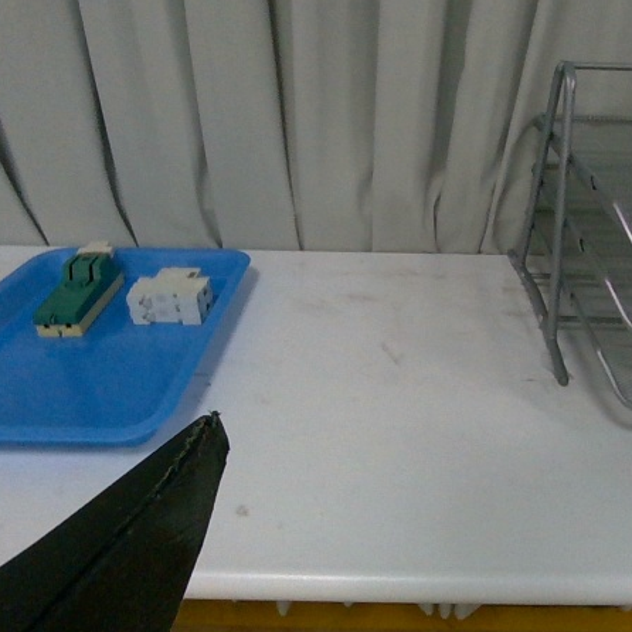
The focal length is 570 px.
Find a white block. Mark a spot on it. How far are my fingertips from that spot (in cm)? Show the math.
Where the fingertips would meet: at (445, 421), depth ~ 10.2 cm
White block: at (169, 298), depth ~ 58.1 cm
Ahead = object depth - fingertip depth = 58.1 - 10.2 = 47.9 cm
Right of the fingertips ~ -24.2 cm
Down from the fingertips ~ -2.5 cm
Total distance = sqrt(ahead**2 + right**2 + down**2) = sqrt(47.9**2 + (-24.2)**2 + (-2.5)**2) = 53.7 cm
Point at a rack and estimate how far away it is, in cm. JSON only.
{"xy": [566, 223], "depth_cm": 54.7}
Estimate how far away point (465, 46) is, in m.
0.598
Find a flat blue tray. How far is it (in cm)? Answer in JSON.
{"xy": [27, 379], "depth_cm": 51.9}
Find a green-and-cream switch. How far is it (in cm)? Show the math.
Location: (78, 291)
Opposite edges: (47, 336), (111, 251)
Span in the image = sqrt((111 - 47)**2 + (336 - 251)**2) = 106 px
True span ~ 11.8 cm
Depth = focal length * true span / span in the image = 570 * 11.8 / 106 = 63.5 cm
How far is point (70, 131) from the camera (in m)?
0.653
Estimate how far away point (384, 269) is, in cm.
71.7
